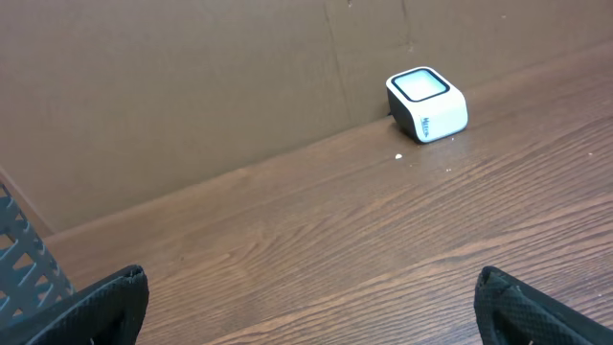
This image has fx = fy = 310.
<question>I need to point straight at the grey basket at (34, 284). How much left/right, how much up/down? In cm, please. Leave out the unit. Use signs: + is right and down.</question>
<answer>(-20.8, 10.6)</answer>
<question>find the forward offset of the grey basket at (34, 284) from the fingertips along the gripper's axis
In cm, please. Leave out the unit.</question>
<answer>10.2</answer>
